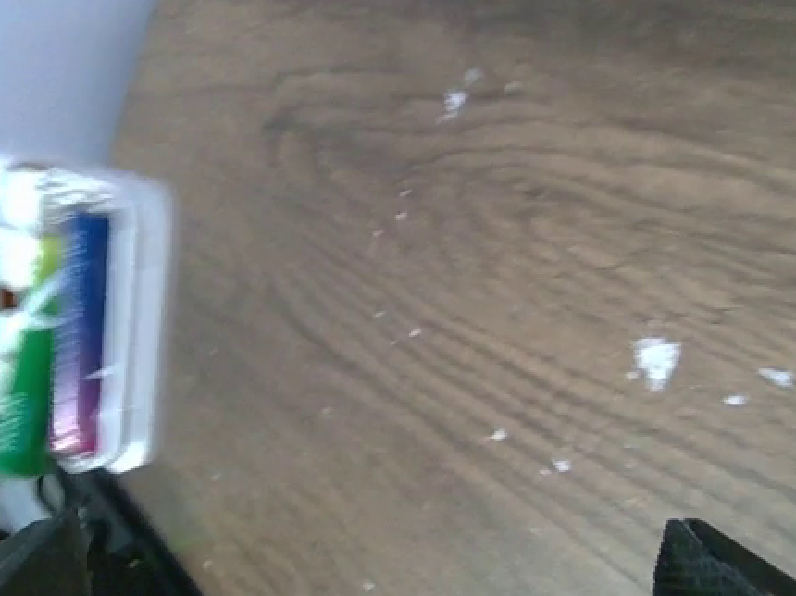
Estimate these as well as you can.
**If the wrist turned the camera away from the purple-blue battery at column 84, row 230, would it be turning left or right?
1) right
2) left**
1

**If the photo is rotated 90 degrees clockwise, which ends up farther right: the green battery at column 17, row 441 or the purple-blue battery at column 84, row 230?
1) the purple-blue battery
2) the green battery**
1

